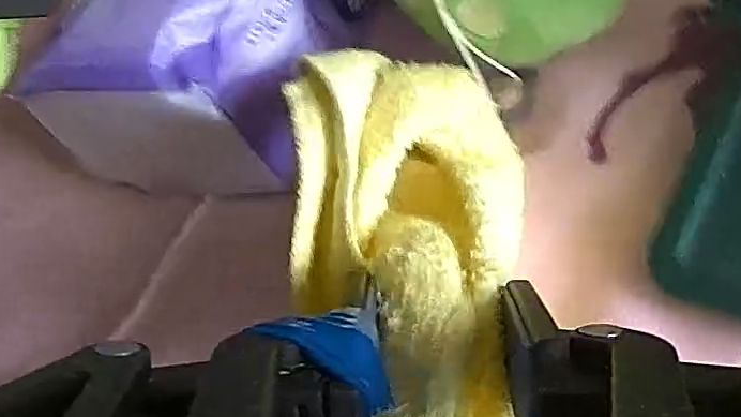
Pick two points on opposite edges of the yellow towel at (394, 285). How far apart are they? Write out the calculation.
Actual size ≈ 3.7 cm
Opposite edges: (292, 297), (515, 271)
Size in the image = √((515 - 292)² + (297 - 271)²) = 225 px
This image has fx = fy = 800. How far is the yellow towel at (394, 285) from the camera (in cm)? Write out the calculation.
Depth = focal length × actual size / size in the image = 800 × 3.7 / 225 = 13.2 cm
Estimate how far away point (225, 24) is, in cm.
23.1
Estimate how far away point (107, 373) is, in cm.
8.0
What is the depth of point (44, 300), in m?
0.270
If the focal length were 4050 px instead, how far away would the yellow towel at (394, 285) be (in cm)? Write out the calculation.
Depth = focal length × actual size / size in the image = 4050 × 3.7 / 225 = 66.6 cm
